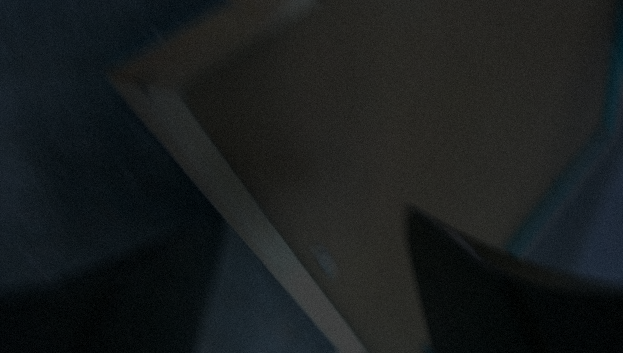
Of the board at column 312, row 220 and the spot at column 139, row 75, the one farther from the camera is the board at column 312, row 220.
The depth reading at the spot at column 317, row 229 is 18.8 cm.
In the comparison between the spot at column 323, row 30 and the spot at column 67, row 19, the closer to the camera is the spot at column 67, row 19.
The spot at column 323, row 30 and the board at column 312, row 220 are 10.1 cm apart.
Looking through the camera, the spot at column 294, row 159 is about 16.4 cm away.
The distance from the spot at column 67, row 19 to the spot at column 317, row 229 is 14.4 cm.
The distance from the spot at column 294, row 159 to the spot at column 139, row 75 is 7.8 cm.
